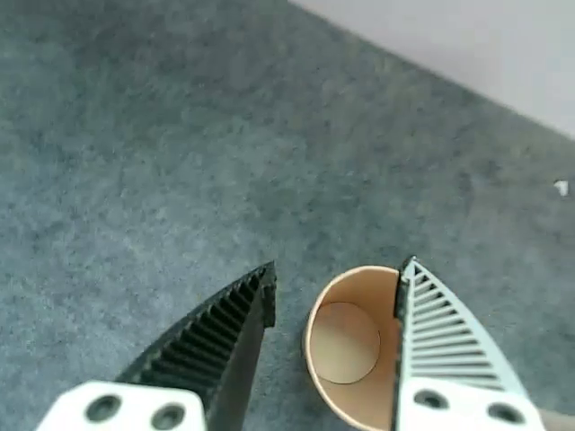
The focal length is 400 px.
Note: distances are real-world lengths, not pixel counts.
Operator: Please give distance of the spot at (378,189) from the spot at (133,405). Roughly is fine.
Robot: It comes to 293 mm.
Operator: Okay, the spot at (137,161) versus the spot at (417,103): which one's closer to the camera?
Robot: Looks like the spot at (137,161).
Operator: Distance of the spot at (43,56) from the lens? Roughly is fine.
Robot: I'd say 338 mm.
